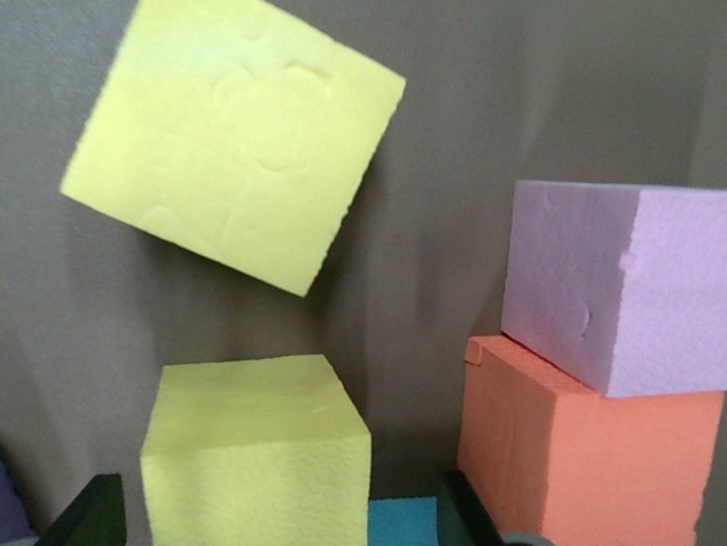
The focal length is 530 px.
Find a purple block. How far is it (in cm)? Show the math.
Pixel: (630, 282)
Opposite edges: (625, 395), (633, 186)
Size in the image = √((633 − 625)² + (395 − 186)²) = 209 px
True size ≈ 5.9 cm
Distance = focal length × true size ÷ size in the image = 530 × 5.9 ÷ 209 = 15.0 cm
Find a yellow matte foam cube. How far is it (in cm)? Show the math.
Pixel: (256, 449)
Opposite edges: (143, 484), (368, 484)
Size in the image = 368 − 143 = 225 px
True size ≈ 5.8 cm
Distance = focal length × true size ÷ size in the image = 530 × 5.8 ÷ 225 = 13.7 cm
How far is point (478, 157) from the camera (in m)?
0.19
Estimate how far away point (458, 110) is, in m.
0.19
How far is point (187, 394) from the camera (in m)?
0.17
